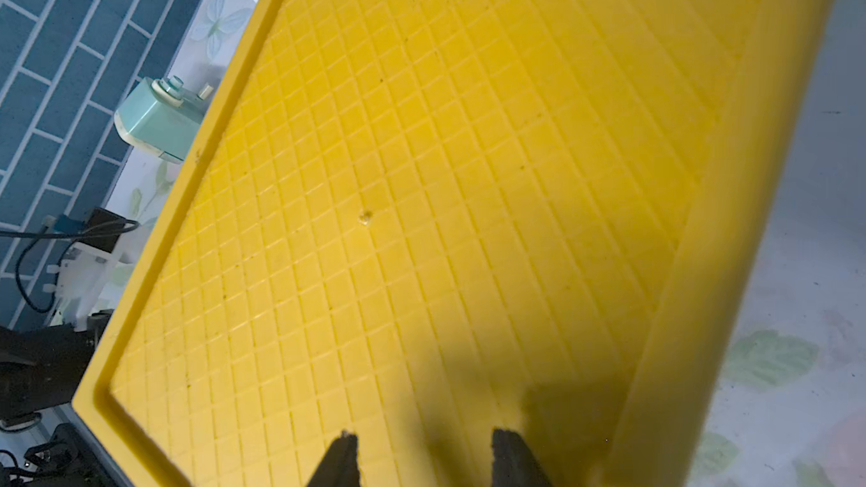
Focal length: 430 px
Query: In the wrist-mounted camera's frame, is an up or a down shift needed to point at the pulled-out yellow plastic drawer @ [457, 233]?
Result: Up.
Query: Advance the TCP 2 centimetres along its approach direction: would it remain short of the pulled-out yellow plastic drawer? Answer yes or no.
Result: Yes.
